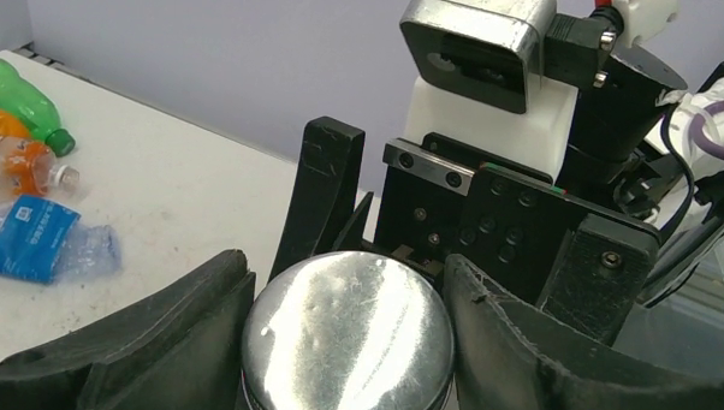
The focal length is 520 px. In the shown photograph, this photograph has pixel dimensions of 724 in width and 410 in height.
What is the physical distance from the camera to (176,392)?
90mm

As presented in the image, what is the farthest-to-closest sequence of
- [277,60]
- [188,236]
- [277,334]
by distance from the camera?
[277,60] > [188,236] > [277,334]

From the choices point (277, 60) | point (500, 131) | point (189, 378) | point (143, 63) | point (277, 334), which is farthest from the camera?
point (143, 63)

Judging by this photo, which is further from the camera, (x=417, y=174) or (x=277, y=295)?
(x=417, y=174)

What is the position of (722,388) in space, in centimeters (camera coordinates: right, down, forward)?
(2.6, 1.3, 3.7)

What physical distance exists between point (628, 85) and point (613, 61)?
0.041 ft

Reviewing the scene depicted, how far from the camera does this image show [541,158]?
0.18 m

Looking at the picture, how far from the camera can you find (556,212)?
0.17 meters

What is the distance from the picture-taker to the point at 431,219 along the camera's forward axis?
0.667 feet

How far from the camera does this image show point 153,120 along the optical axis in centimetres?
75.9

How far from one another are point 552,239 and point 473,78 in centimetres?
5.9

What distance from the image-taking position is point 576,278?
157 millimetres

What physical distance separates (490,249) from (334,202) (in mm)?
58

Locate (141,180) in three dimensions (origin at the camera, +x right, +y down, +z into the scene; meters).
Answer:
(-0.286, -0.031, 0.673)

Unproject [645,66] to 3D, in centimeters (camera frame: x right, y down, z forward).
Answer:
(11.3, -5.5, 20.7)

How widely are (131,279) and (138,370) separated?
0.54m

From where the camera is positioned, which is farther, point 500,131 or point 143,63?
point 143,63

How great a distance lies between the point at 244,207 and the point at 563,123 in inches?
21.94

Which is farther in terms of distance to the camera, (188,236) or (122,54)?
(122,54)

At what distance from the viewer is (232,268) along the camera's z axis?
12.6cm

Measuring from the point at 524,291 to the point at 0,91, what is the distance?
703 mm

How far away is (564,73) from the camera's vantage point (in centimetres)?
16.3

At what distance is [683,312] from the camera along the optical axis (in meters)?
0.78
